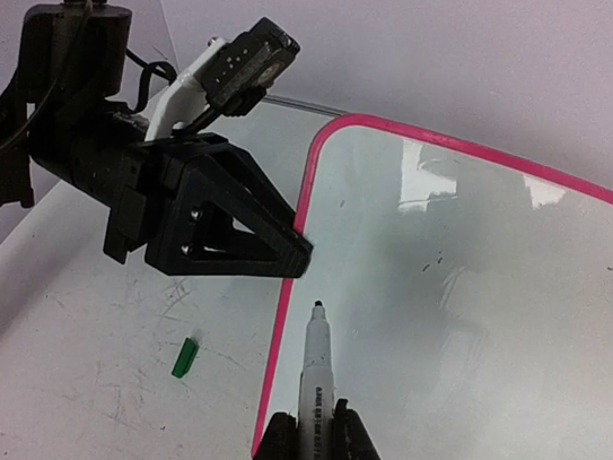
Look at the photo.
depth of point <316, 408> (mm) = 95
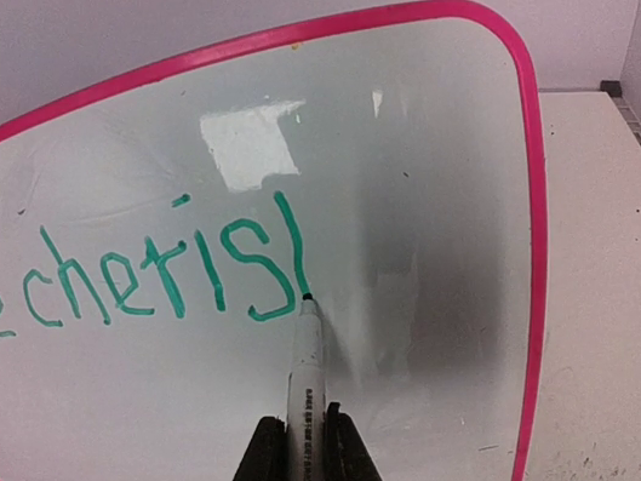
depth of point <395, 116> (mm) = 115
